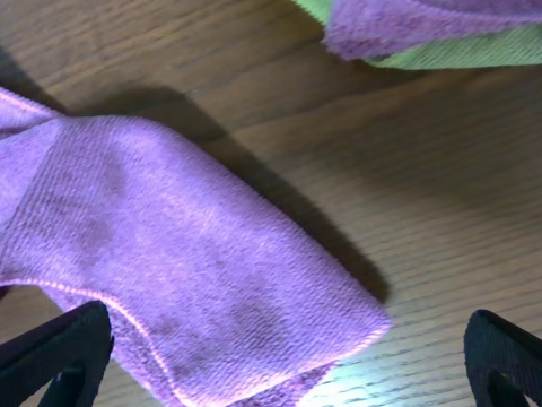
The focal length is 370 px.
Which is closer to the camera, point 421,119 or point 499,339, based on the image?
point 499,339

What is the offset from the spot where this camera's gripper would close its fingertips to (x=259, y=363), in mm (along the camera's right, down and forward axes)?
(-8, 29, 52)

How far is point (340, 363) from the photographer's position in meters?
0.17

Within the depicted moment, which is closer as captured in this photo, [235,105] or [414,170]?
[414,170]

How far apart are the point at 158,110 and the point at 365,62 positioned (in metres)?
0.11

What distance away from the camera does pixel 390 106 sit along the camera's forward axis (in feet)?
0.55

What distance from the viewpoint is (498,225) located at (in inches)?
6.15

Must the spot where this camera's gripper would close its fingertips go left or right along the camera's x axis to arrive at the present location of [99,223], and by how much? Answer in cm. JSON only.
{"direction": "left", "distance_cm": 8.0}

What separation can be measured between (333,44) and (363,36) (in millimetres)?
13

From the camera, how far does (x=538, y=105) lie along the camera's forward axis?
153 millimetres

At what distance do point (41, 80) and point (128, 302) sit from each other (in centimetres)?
13.8

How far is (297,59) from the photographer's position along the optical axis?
17.8 cm

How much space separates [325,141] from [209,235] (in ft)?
0.23

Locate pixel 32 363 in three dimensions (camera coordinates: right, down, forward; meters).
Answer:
(-0.044, 0.030, 0.069)

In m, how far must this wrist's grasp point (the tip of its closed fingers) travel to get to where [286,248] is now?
0.06

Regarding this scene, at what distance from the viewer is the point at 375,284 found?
0.552 feet

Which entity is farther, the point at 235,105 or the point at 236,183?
the point at 235,105

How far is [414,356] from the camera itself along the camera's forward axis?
0.538 feet

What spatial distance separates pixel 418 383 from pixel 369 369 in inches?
0.87

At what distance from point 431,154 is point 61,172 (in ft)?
0.53

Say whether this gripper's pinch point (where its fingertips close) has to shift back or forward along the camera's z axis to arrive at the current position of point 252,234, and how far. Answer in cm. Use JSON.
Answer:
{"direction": "forward", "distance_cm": 6.5}

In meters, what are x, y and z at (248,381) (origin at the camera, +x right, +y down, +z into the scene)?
(-0.009, 0.072, 0.148)

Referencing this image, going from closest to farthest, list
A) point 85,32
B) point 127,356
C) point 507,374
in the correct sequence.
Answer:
point 507,374 < point 127,356 < point 85,32

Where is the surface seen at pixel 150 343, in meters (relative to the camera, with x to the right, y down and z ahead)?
(-0.055, 0.064, 0.171)

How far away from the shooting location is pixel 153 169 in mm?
170

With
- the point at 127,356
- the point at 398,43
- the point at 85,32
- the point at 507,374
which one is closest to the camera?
the point at 507,374

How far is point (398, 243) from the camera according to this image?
0.17 m
